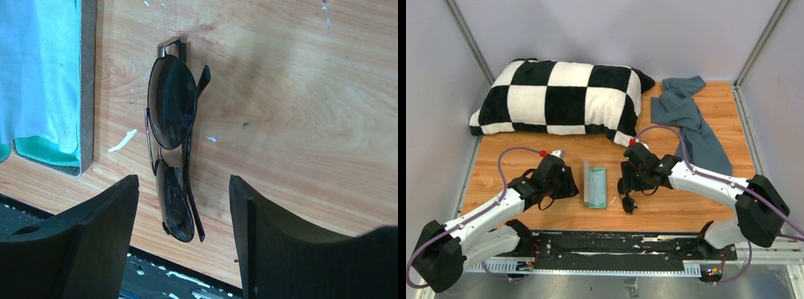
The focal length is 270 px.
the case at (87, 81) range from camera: 18.2 centimeters
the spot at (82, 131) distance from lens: 19.3 centimeters
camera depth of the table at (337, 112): 16.5 centimeters
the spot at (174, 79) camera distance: 15.2 centimeters
